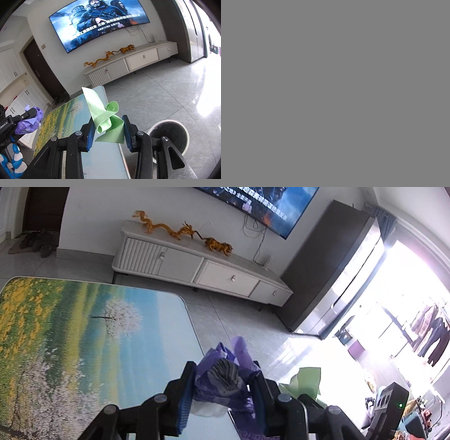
Measured from the camera, point x=151, y=58 is one hundred eighteen centimetres away.
The segment joining point x=132, y=58 and the round trash bin near x=170, y=136 has a length of one hundred twelve centimetres.
Along the camera's viewing axis, the round trash bin near x=170, y=136 is forty centimetres out.
Between point x=167, y=74 and point x=141, y=150, the one that comes first in depth is point x=141, y=150.
Along the camera's viewing axis, point x=132, y=58 is one hundred sixteen centimetres out.
